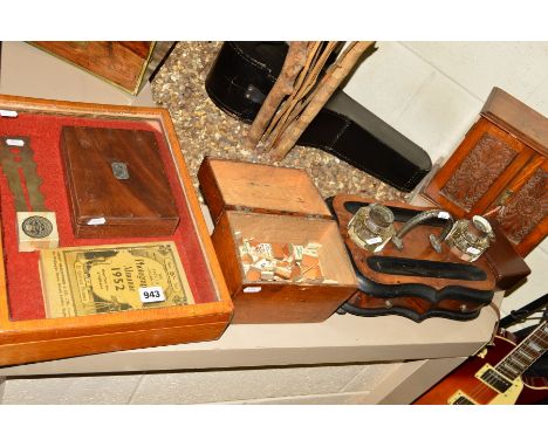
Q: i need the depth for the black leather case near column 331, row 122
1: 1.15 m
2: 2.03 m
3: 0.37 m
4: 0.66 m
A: 2
